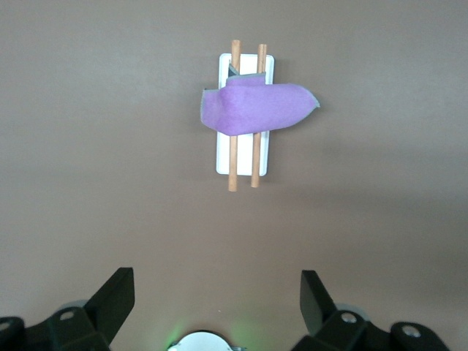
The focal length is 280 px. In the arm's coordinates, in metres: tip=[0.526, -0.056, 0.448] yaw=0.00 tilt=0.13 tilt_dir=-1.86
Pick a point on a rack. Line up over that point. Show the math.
Rack: pixel (243, 156)
Where the gripper would land: (237, 174)
Offset right in the picture ≈ 0.010 m
Offset up in the picture ≈ 0.018 m
Picture right, in the arm's axes = (cos(yaw), sin(yaw)) = (cos(0.00), sin(0.00)) = (1.000, 0.000)
Picture up, in the arm's axes = (-sin(yaw), cos(yaw)) = (0.000, 1.000)
Move = offset right × picture right + offset up × picture up = 0.010 × (1.000, 0.000) + 0.018 × (0.000, 1.000) = (0.010, 0.018) m
Goal = tip + move = (0.526, -0.056) + (0.010, 0.018) = (0.536, -0.038) m
Length of the move = √(0.010² + 0.018²) = 0.021 m
Lined up before moving (within 0.02 m)? 0.021 ≥ 0.02, so no
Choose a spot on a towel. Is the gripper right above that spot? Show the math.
Towel: pixel (256, 109)
Where the gripper would land: (237, 174)
Offset right in the picture ≈ 0.034 m
Offset up in the picture ≈ 0.107 m
Picture right, in the arm's axes = (cos(yaw), sin(yaw)) = (cos(0.00), sin(0.00)) = (1.000, 0.000)
Picture up, in the arm's axes = (-sin(yaw), cos(yaw)) = (0.000, 1.000)
Move = offset right × picture right + offset up × picture up = 0.034 × (1.000, 0.000) + 0.107 × (0.000, 1.000) = (0.034, 0.107) m
Goal = tip + move = (0.526, -0.056) + (0.034, 0.107) = (0.560, 0.051) m
Length of the move = √(0.034² + 0.107²) = 0.112 m
Lined up (within 0.02 m)? 0.112 ≥ 0.02, so no
